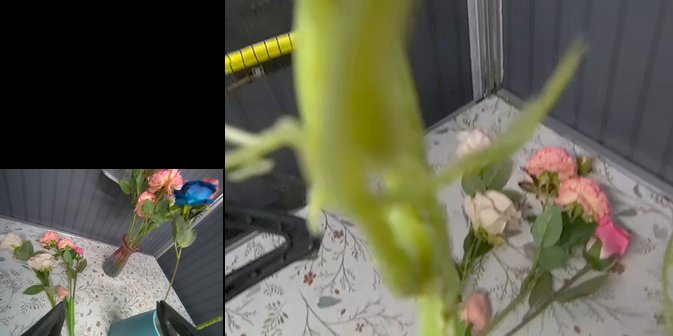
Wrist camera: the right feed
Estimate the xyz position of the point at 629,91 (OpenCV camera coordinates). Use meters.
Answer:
(0.268, -0.106, 0.650)

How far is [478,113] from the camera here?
820mm

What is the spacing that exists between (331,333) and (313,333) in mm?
25

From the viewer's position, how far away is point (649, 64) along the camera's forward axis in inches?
23.66

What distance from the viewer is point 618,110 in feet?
2.237

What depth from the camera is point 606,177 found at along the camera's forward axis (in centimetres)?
68.2

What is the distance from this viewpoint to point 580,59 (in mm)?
704

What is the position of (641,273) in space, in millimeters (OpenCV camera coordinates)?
(248, 127, 560)

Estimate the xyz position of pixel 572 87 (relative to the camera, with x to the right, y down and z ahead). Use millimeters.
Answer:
(209, -128, 743)

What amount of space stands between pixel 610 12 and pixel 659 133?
17.9 cm

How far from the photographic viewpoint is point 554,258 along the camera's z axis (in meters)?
0.548

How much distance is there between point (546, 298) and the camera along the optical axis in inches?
21.55

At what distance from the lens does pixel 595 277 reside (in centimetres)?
54.7

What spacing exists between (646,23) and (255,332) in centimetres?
63.4

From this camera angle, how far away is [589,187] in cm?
58.8
